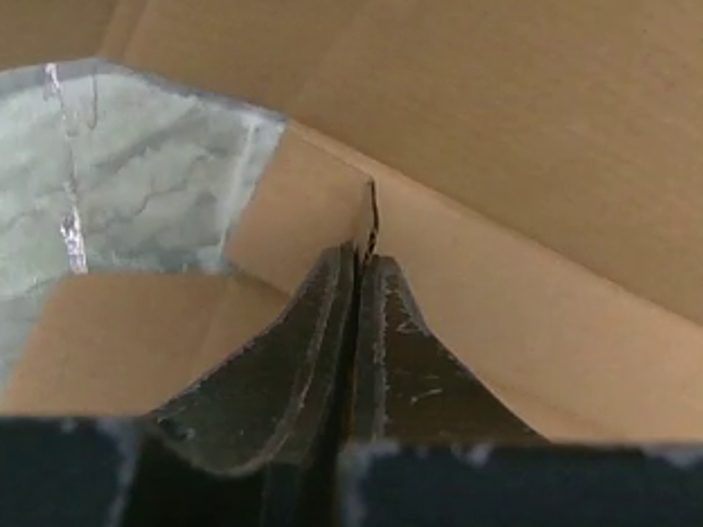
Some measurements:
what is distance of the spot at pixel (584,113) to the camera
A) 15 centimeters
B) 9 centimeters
A) 15 centimeters

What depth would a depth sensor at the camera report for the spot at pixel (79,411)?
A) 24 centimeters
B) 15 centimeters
B) 15 centimeters

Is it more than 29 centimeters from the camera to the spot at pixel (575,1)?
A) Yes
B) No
B) No

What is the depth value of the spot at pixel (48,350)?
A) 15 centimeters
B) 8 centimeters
A) 15 centimeters

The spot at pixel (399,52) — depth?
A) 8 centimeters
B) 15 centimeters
B) 15 centimeters

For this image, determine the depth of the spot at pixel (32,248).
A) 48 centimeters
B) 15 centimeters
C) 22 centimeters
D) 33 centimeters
B) 15 centimeters

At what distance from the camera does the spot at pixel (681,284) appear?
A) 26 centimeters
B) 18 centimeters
B) 18 centimeters

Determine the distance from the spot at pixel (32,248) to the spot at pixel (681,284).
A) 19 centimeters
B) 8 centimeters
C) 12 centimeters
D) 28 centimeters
C) 12 centimeters

